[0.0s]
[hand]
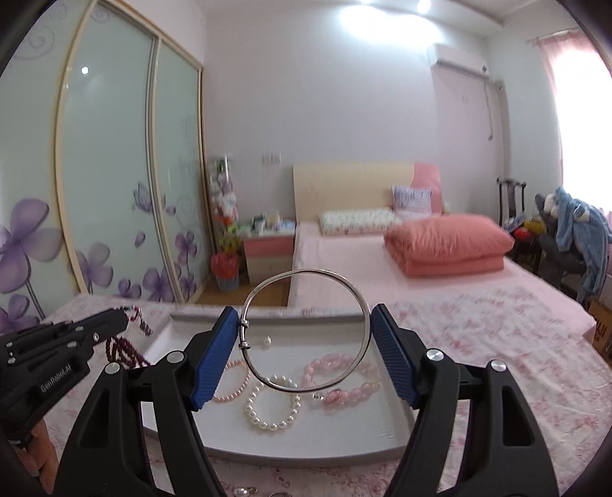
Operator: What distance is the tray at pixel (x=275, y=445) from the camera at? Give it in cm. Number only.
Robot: 16
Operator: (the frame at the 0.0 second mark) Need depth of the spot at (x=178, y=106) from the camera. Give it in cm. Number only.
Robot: 150
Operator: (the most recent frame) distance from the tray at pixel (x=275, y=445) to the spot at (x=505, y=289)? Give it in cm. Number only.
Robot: 50
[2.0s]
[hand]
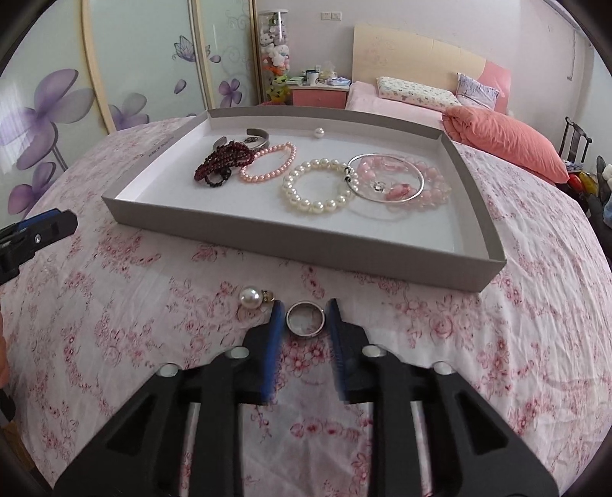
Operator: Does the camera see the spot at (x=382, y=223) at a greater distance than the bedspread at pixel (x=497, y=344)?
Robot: Yes.
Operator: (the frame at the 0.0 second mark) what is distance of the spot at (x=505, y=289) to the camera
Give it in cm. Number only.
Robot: 36
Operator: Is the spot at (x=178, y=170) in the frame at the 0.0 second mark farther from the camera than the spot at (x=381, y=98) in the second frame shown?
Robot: Yes.
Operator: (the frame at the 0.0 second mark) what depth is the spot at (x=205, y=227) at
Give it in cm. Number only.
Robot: 216
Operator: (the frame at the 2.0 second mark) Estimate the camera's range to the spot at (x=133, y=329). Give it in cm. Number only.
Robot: 12
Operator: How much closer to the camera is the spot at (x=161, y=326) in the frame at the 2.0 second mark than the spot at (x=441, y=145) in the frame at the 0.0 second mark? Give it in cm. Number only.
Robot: 189
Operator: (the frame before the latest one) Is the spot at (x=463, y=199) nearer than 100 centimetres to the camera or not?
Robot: No.
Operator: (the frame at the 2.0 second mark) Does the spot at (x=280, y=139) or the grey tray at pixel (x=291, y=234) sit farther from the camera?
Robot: spot at (x=280, y=139)
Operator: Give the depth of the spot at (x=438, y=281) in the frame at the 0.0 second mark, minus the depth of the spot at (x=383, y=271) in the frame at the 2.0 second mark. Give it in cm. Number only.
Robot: 89
